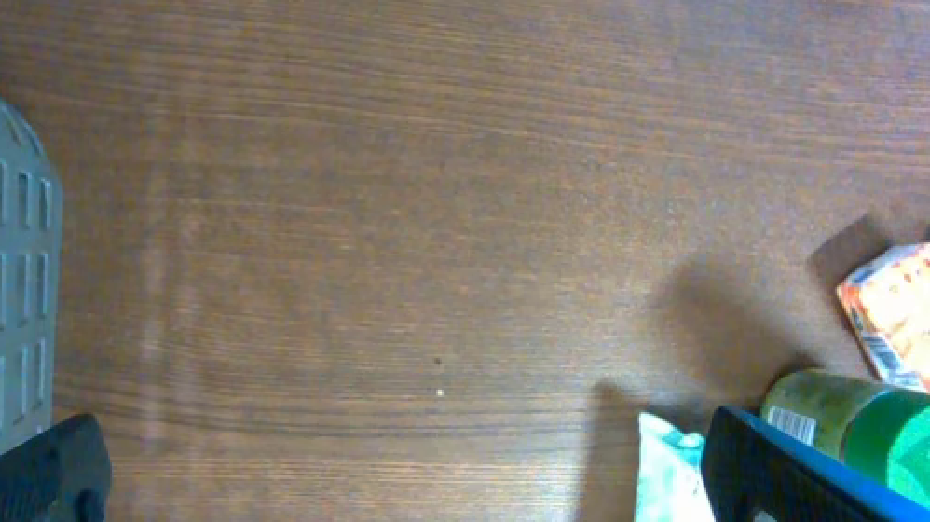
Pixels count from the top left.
Would the green-lidded jar at x=916, y=439 be right of centre in a horizontally flipped copy of this image?
(A) yes
(B) no
Answer: (B) no
From the camera's view, which side of the green-lidded jar at x=916, y=439, right or left, is nearer to the gripper?
(A) left
(B) right
Answer: (A) left
